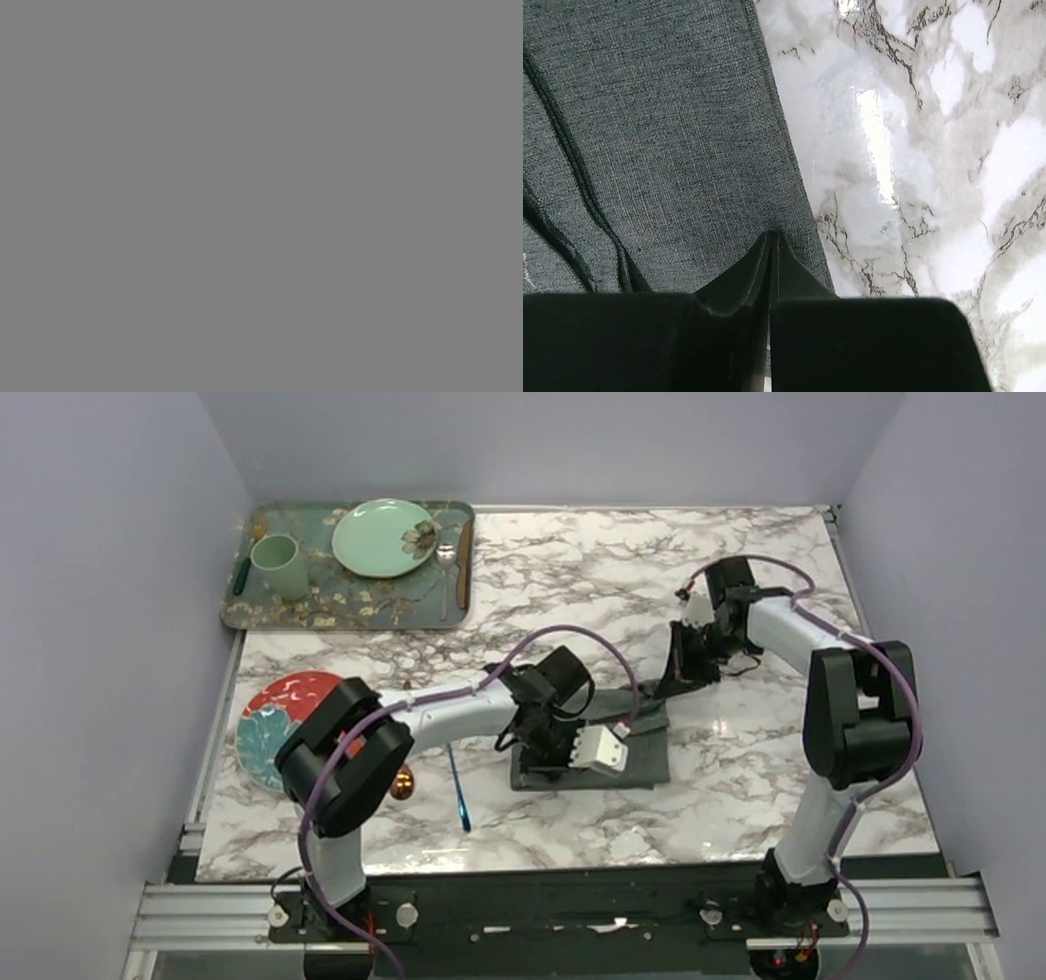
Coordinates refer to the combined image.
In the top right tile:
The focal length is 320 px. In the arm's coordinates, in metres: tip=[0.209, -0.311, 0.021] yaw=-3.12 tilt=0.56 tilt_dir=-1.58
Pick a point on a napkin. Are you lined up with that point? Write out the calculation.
Napkin: at (663, 123)
Where the gripper would land: (772, 237)
Gap right in the picture ≈ -0.045 m
Gap up in the picture ≈ 0.054 m
Picture right, in the arm's axes = (cos(yaw), sin(yaw)) = (cos(-3.12), sin(-3.12)) = (-1.000, -0.022)
Picture up, in the arm's axes = (-sin(yaw), cos(yaw)) = (0.022, -1.000)
Move = gap right × picture right + gap up × picture up = -0.045 × (-1.000, -0.022) + 0.054 × (0.022, -1.000) = (0.046, -0.053) m
New position = tip + move = (0.209, -0.311) + (0.046, -0.053) = (0.255, -0.364) m
Distance to move = √(0.046² + (-0.053)²) = 0.070 m
Lined up (within 0.02 m)? 0.070 ≥ 0.02, so no
